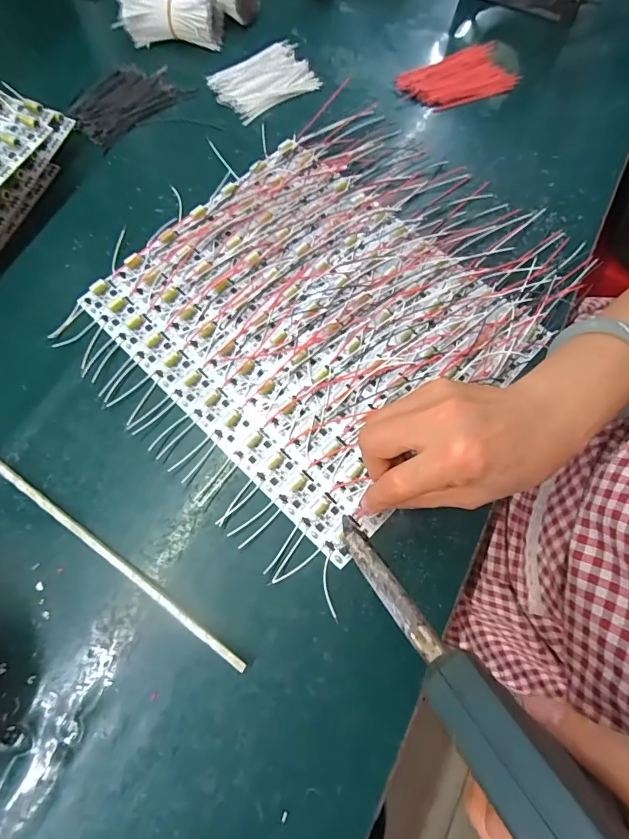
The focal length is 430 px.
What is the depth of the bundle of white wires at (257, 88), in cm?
41.4
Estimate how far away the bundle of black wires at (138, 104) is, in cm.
40.2
